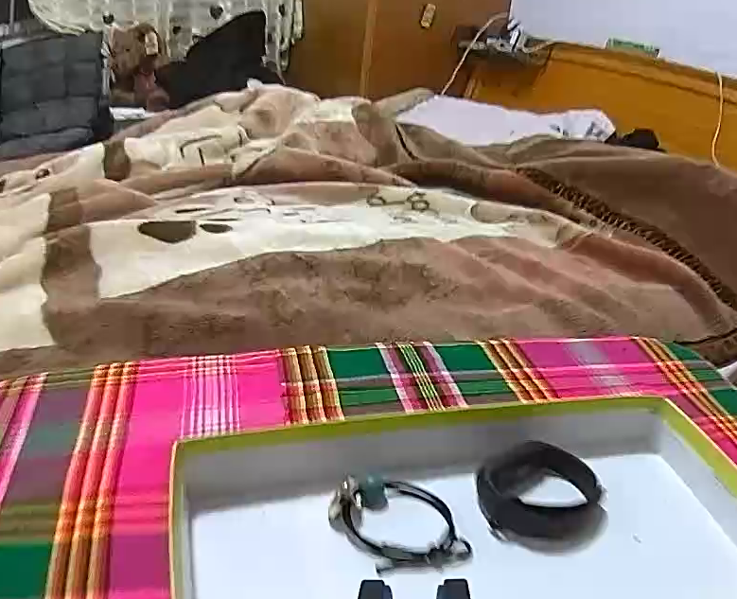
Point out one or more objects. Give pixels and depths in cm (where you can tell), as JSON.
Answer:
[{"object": "cord bracelet", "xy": [398, 517]}, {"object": "bed", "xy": [237, 239], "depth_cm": 72.2}, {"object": "black wristband", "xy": [536, 491]}]

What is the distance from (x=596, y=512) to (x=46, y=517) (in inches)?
10.78

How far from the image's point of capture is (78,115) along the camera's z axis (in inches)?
79.26

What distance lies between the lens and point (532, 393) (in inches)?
14.43

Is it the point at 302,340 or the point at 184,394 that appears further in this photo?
the point at 302,340

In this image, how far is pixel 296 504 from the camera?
259 mm

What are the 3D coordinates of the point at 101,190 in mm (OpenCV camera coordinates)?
(-441, -202, 894)

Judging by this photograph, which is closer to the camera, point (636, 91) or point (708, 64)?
point (708, 64)

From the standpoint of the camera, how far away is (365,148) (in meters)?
1.254

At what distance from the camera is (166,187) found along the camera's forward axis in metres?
0.984

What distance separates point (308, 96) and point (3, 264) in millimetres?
954

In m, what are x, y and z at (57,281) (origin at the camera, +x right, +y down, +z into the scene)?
(-0.366, -0.041, 0.622)

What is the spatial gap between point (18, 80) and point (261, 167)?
66.21 inches

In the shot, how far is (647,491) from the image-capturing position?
28.3 cm

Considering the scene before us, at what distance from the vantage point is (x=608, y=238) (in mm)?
854

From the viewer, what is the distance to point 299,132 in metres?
1.225

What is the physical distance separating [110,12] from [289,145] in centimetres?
160.0

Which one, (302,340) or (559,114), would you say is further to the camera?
(559,114)
